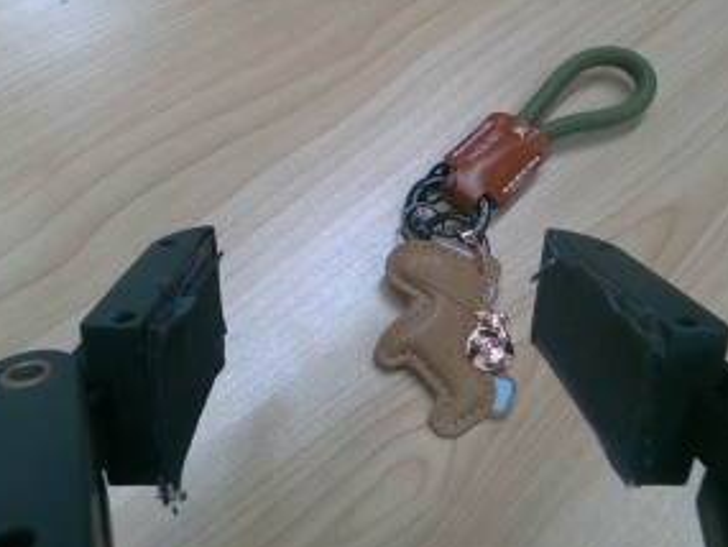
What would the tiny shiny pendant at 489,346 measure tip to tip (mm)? My estimate is 18 millimetres.
